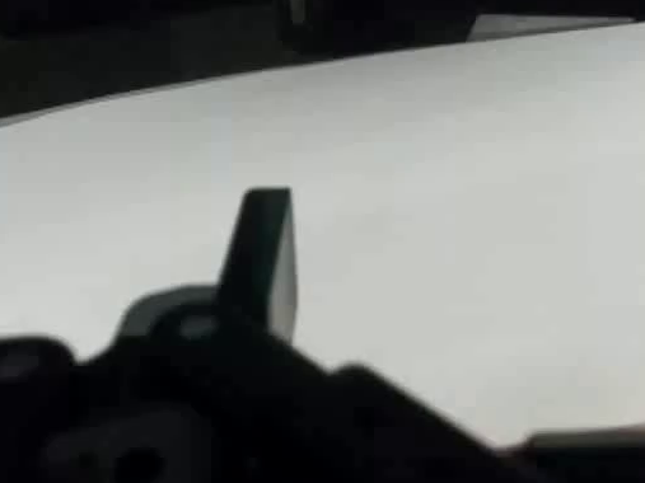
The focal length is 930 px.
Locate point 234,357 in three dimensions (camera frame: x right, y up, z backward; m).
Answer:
(-0.009, -0.012, -0.103)

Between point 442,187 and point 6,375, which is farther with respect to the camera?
point 442,187

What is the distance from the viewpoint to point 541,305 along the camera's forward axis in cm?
31.4

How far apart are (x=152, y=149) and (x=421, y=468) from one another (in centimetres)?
28.2

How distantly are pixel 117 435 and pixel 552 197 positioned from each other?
0.763ft

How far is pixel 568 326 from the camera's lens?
0.312 m

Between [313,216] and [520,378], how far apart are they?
92 millimetres

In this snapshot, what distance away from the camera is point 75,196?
1.188ft

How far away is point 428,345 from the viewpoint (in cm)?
32.8

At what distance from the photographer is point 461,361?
1.067ft

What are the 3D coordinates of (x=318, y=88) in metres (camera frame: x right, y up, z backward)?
(-0.001, 0.054, -0.330)

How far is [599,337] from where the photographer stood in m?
0.310

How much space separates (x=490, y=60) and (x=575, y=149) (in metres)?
0.042

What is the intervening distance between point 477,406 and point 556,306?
4.5cm

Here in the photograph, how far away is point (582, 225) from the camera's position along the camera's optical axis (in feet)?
1.011

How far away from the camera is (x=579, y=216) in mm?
308

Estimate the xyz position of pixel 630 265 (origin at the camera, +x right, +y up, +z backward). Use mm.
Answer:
(103, -8, -305)

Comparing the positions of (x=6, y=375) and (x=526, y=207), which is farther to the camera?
(x=526, y=207)

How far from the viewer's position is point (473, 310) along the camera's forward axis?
322 mm
